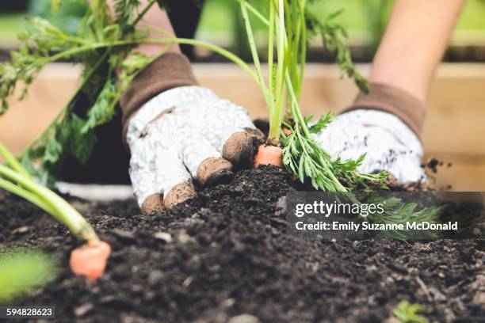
* **the white gardening glove @ (185, 145) real width:** 12 cm
* **the carrot @ (90, 260) aperture needed:** 3 cm
* **the knit cuff @ (155, 83) span:** 8 cm
* **the knit cuff @ (155, 83) depth (from camera):** 75 cm
* **farther from viewpoint the carrot @ (90, 260) vs the white gardening glove @ (185, 145):** the white gardening glove
